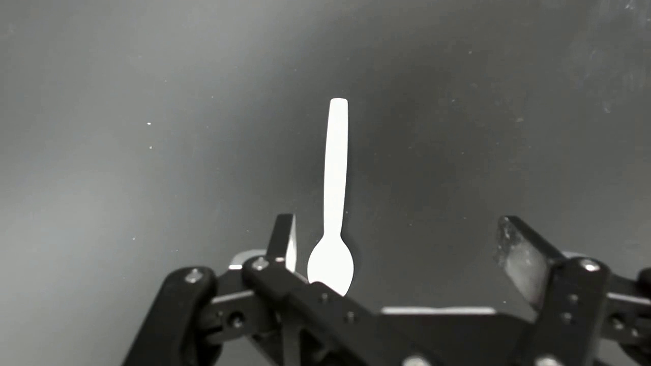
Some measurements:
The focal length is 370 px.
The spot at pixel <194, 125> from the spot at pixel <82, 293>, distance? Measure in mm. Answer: roughly 164 mm
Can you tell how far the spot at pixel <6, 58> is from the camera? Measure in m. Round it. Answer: roughly 0.21 m
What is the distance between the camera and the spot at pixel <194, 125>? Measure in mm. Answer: roughly 228 mm
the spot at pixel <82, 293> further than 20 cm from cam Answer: yes
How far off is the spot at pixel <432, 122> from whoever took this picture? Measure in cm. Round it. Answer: roughly 23 cm
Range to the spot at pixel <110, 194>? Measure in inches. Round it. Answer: roughly 10 in
